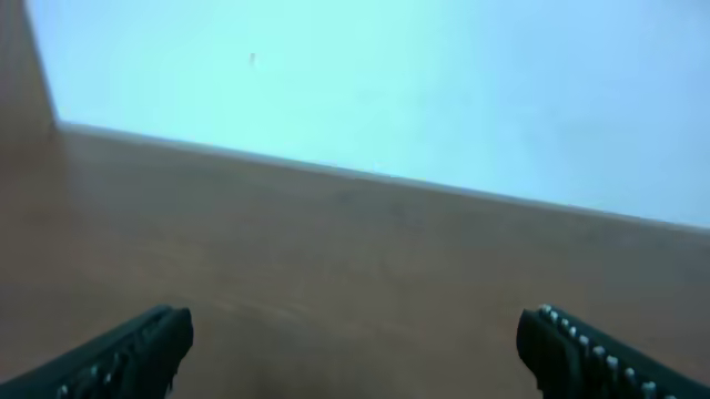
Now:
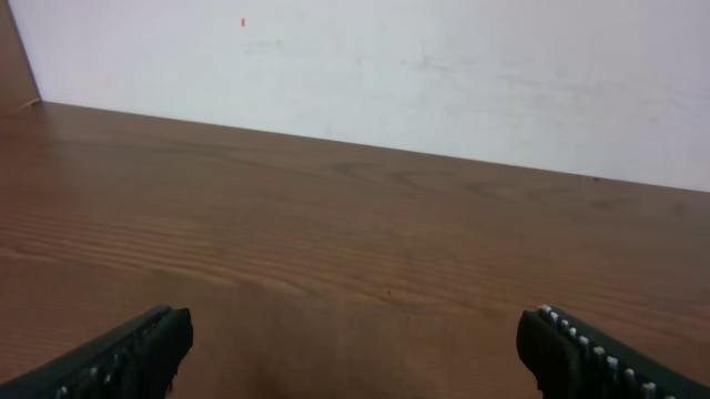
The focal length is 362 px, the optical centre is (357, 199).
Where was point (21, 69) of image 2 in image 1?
[43, 92]
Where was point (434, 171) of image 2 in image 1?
[428, 200]
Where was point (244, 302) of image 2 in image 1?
[243, 324]
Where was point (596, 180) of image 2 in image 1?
[584, 212]
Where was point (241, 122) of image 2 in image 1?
[246, 148]
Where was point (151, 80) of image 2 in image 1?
[163, 106]
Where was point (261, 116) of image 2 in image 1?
[265, 143]
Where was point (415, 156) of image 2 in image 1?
[411, 185]
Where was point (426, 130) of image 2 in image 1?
[422, 160]
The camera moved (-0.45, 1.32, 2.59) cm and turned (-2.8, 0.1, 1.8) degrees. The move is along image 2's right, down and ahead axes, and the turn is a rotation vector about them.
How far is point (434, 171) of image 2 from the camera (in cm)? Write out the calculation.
Match in image 1: (428, 200)
Lens distortion: small
Corrected for the turn = (428, 200) rotated by (2.8, -0.1, -1.8) degrees = (427, 180)
Shift in y = 180 - 171 = 9 px, too small to triangulate
Estimated depth ≈ 56.1 cm
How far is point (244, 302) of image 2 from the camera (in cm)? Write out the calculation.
Match in image 1: (243, 324)
Lens distortion: small
Corrected for the turn = (243, 324) rotated by (2.8, -0.1, -1.8) degrees = (248, 308)
Shift in y = 308 - 302 = 6 px, too small to triangulate
Estimated depth ≈ 30.2 cm
